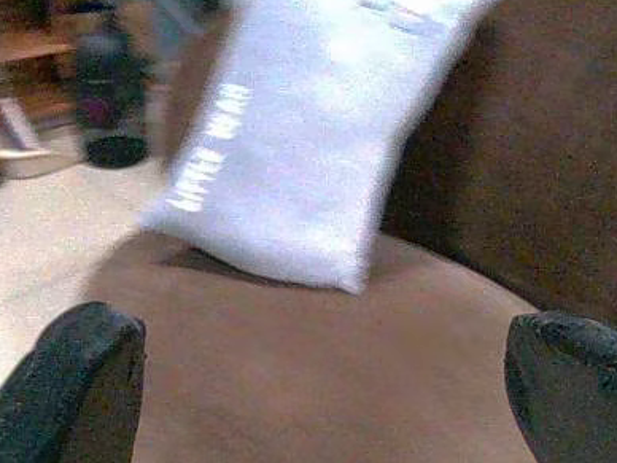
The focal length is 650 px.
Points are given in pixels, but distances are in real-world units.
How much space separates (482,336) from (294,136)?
30.1 centimetres

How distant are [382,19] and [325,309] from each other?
317 mm

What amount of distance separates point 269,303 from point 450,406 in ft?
0.72

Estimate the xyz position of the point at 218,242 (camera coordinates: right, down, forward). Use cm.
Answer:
(-10.1, 1.4, 72.2)

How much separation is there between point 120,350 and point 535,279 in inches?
29.95

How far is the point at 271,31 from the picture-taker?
0.72 metres

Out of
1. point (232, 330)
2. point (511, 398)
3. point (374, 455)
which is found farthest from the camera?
point (232, 330)

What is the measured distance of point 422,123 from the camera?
2.771ft

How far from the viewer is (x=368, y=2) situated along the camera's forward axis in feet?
2.33

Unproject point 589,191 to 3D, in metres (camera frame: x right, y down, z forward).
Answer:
(0.306, -0.042, 0.719)

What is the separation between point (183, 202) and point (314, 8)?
25.2cm

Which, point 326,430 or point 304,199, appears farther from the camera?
point 304,199

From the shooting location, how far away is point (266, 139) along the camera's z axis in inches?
27.61

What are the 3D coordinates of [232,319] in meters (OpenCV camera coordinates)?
(-0.080, 0.094, 0.680)

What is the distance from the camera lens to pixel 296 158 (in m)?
0.70

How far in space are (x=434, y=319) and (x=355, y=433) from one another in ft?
0.69

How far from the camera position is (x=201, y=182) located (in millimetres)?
720

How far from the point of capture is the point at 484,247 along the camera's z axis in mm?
824

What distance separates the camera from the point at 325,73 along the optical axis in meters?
0.70

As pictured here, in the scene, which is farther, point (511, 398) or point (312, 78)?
point (312, 78)

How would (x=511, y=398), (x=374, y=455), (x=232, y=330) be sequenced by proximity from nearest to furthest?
(x=511, y=398) < (x=374, y=455) < (x=232, y=330)

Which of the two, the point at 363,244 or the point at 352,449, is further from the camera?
the point at 363,244

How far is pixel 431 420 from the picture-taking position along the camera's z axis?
588mm
